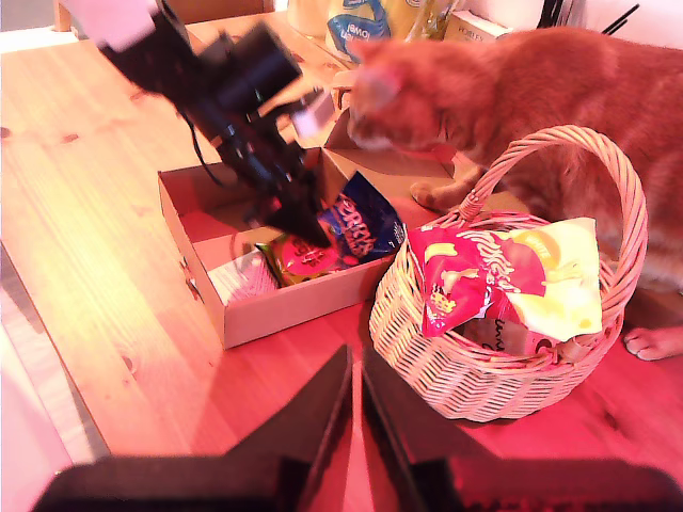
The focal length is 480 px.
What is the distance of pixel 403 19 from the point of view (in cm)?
77.4

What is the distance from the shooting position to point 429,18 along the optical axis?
0.771 metres

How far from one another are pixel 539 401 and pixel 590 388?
13.4 centimetres

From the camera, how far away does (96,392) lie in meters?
0.416

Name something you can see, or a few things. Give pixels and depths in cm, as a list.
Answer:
- red bag (303, 256): 50.9 cm

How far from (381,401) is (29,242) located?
527 millimetres

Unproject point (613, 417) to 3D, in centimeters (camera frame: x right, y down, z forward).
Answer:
(26.8, 16.1, 49.3)

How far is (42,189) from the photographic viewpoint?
55.2 cm

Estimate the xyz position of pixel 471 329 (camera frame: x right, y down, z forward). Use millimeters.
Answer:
(107, 61, 421)

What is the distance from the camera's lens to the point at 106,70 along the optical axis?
72.7cm

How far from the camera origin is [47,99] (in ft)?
2.156

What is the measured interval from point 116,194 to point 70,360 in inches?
8.55

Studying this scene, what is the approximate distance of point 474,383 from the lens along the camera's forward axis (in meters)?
0.386

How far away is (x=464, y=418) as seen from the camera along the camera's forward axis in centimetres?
46.0

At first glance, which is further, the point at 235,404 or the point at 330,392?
the point at 235,404

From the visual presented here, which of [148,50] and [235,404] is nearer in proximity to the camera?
[148,50]

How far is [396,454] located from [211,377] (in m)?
0.394
